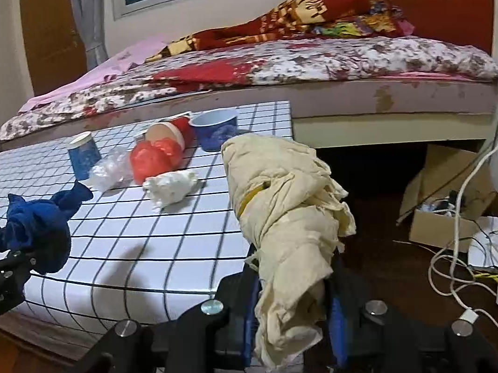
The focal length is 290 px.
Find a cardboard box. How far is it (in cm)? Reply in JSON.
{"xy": [444, 172], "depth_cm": 91.4}
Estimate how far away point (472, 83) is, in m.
0.71
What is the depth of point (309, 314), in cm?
8.5
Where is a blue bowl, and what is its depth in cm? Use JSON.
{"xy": [216, 126], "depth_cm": 43.6}
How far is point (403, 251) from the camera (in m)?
0.79
